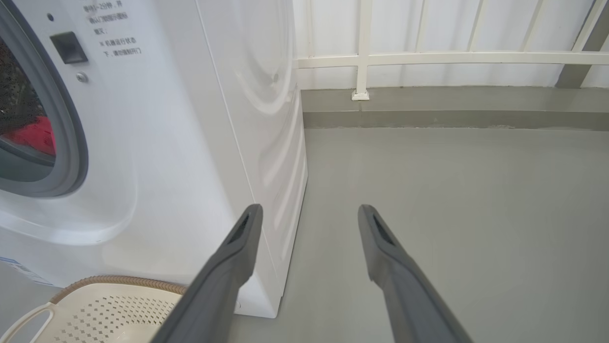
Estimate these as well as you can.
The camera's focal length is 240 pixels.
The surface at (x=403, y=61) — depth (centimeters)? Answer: It's about 105 centimeters away.
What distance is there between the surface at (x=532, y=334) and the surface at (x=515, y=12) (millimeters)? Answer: I'd say 1137 millimeters.
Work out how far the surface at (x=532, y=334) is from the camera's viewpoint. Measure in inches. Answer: I'd estimate 16 inches.
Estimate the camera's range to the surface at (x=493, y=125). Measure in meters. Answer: Around 0.98 meters.
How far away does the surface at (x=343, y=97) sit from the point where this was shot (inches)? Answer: Roughly 46 inches.
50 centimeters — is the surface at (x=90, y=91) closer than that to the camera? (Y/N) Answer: Y
